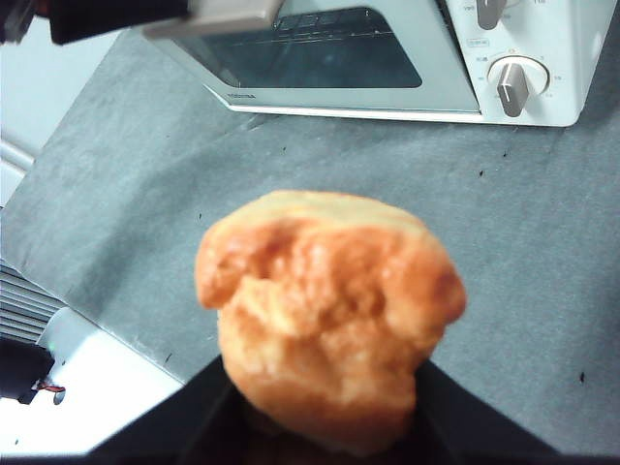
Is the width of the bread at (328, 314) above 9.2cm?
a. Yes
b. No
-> b. No
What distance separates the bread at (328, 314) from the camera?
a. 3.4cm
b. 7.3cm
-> b. 7.3cm
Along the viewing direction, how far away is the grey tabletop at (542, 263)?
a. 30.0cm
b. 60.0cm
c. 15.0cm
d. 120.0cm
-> a. 30.0cm
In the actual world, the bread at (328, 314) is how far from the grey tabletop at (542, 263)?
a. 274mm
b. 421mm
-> a. 274mm
